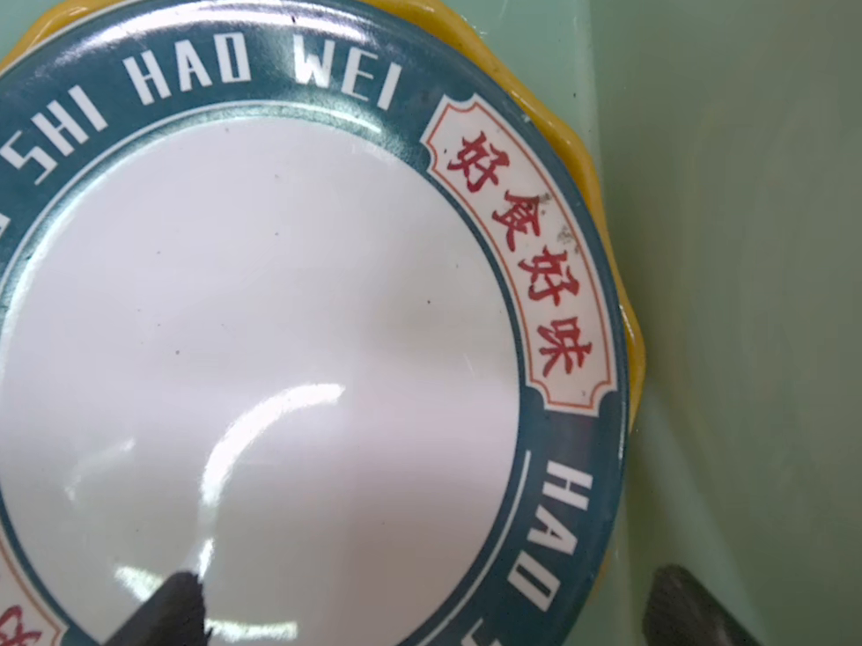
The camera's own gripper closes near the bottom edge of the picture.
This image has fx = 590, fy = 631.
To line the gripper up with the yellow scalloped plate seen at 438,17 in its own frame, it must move 7.3 cm up.
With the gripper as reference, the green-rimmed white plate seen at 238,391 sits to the left.
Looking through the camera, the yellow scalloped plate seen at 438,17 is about 15.0 cm away.
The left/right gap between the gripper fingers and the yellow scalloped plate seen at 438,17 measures 0.5 cm to the right.
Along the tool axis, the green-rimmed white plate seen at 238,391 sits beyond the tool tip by 6.1 cm.
